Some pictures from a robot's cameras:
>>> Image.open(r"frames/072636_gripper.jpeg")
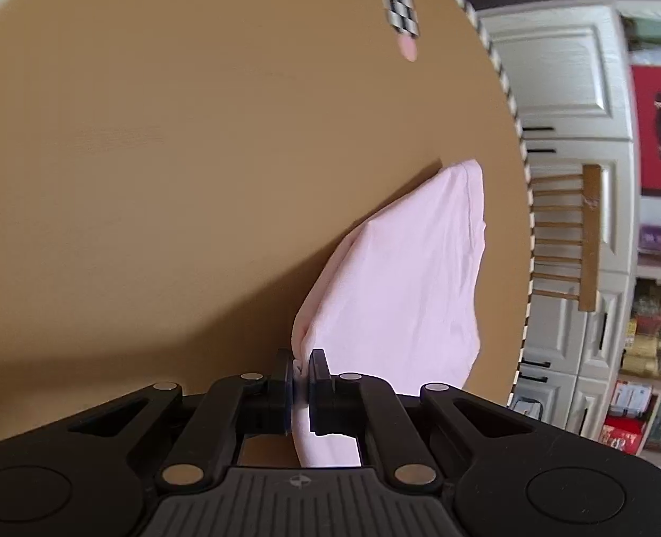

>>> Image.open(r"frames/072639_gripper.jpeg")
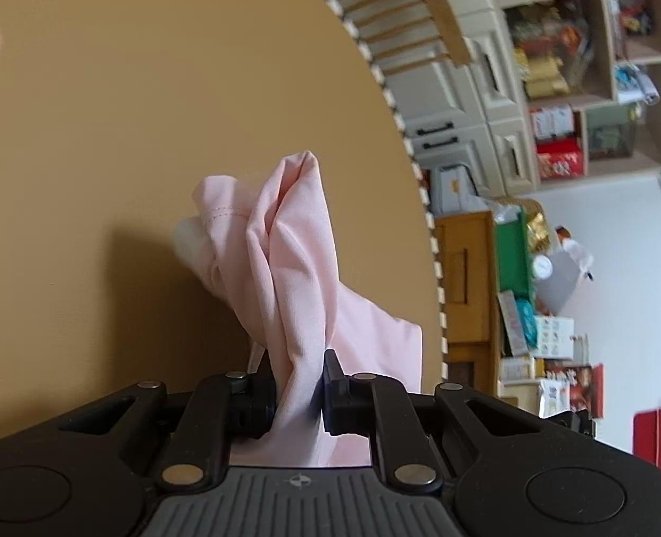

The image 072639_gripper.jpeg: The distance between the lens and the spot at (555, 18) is 0.937 m.
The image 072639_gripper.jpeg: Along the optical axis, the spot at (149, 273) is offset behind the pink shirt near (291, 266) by 0.045 m.
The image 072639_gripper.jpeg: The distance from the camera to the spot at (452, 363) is 1.020 m.
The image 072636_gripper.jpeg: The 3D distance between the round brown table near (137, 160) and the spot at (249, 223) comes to 0.066 m.
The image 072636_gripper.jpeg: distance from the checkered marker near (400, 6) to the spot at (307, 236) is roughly 0.227 m
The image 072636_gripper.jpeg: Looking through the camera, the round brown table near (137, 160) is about 0.147 m away.
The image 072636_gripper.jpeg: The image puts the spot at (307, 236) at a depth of 0.227 m.
